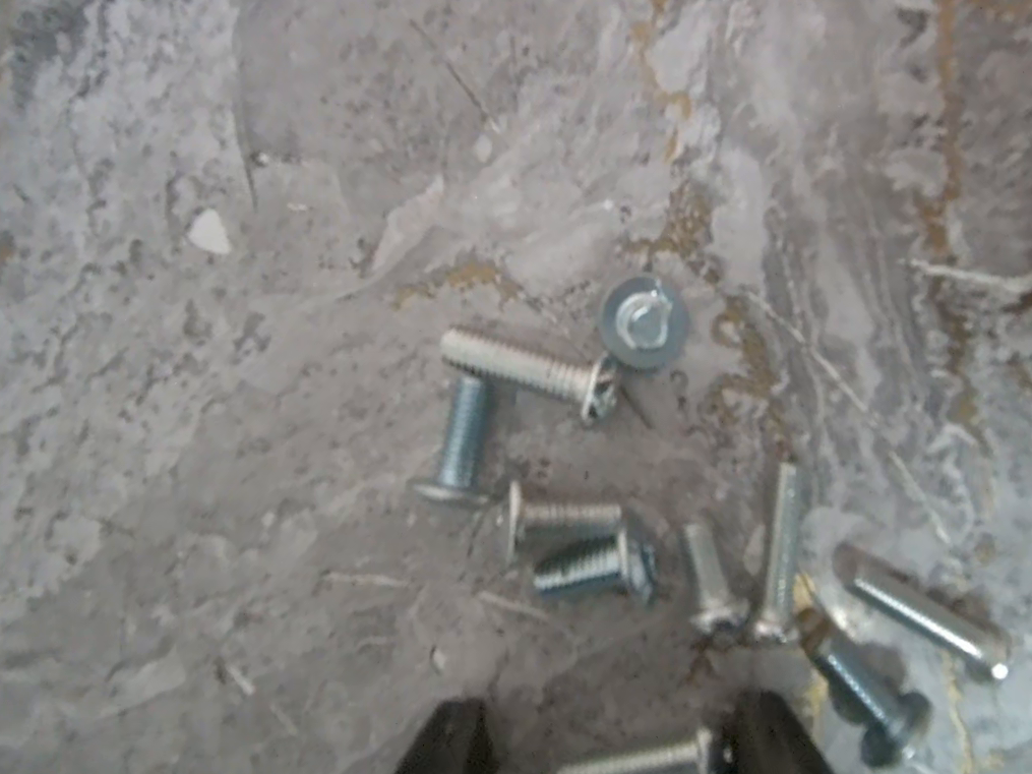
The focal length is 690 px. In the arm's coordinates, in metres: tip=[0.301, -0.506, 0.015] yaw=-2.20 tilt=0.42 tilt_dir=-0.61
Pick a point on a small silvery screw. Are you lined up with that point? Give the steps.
Small silvery screw: pixel (771, 627)
Where the gripper would land: (609, 720)
Error right in the image: about 0.022 m
Error up in the image: about 0.014 m
Image right, in the arm's axes = (cos(yaw), sin(yaw)) = (cos(-2.20), sin(-2.20)) = (-0.589, -0.808)
Image up, in the arm's axes = (-sin(yaw), cos(yaw)) = (0.808, -0.589)
Move = error right * image right + error up * image up = 0.022 * (-0.589, -0.808) + 0.014 * (0.808, -0.589) = (-0.002, -0.026) m
New position = tip + move = (0.301, -0.506) + (-0.002, -0.026) = (0.299, -0.532) m
Length of the move = sqrt((-0.002)^2 + (-0.026)^2) = 0.026 m
Lined up (within 0.02 m)? 0.026 >= 0.02, so no
